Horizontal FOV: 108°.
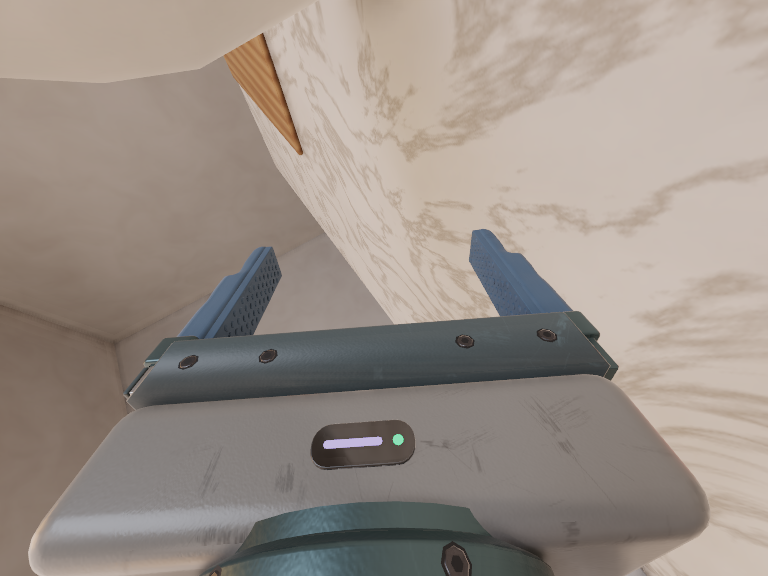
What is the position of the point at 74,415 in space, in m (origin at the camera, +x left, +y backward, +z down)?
(2.938, -2.674, 1.210)

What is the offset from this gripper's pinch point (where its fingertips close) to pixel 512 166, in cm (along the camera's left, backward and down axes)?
(-12.2, -9.2, -9.0)

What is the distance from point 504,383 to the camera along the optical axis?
6.1 cm

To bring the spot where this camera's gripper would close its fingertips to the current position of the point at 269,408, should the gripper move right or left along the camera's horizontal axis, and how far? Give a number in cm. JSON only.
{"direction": "left", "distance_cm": 1.8}

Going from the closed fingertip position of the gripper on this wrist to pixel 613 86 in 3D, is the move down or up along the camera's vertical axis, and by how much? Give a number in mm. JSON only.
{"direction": "up", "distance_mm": 99}

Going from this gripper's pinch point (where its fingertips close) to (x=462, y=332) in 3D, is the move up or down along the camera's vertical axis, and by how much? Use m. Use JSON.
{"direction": "down", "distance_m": 0.032}

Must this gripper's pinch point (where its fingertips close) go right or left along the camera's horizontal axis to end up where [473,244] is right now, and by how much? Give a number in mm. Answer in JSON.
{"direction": "right", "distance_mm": 55}

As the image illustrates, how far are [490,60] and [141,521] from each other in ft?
0.996

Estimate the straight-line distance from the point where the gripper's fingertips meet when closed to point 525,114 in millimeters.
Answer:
173

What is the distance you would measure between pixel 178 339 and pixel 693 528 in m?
0.127

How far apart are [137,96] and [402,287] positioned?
2808mm

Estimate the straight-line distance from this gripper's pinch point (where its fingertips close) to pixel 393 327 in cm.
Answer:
9.1

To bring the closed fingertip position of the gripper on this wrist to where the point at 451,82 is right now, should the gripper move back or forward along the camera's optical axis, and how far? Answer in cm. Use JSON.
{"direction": "forward", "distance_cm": 10.1}

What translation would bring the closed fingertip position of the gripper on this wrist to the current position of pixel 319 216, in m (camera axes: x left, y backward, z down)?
(0.274, -1.062, -0.291)

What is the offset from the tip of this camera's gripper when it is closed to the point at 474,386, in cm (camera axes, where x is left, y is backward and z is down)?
(-2.6, 10.2, 4.1)

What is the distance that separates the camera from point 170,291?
3579 millimetres

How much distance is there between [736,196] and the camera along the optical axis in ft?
0.484

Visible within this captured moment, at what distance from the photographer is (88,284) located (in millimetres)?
2948

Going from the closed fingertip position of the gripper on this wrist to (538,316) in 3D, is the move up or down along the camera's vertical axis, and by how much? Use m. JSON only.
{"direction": "down", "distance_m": 0.028}

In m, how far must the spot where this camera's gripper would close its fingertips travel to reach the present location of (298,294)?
3.900
